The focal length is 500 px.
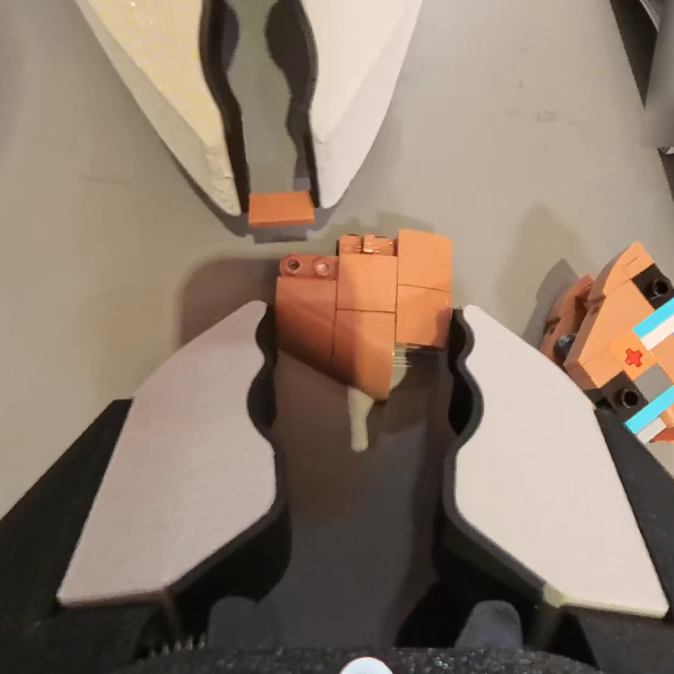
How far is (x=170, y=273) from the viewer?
0.491ft

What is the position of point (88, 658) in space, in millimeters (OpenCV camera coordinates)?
(-27, 36, 57)

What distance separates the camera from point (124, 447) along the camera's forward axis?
0.276ft

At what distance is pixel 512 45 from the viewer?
16.9cm

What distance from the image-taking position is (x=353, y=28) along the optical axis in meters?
0.097

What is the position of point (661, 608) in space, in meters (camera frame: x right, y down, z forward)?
(0.040, 0.033, 0.059)

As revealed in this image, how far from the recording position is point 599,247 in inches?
6.11

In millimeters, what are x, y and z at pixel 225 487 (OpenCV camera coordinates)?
(-16, 23, 77)

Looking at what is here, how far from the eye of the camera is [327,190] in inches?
4.64

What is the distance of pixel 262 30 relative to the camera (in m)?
0.167

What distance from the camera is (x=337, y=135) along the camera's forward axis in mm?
107

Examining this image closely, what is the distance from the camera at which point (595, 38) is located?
0.561 feet
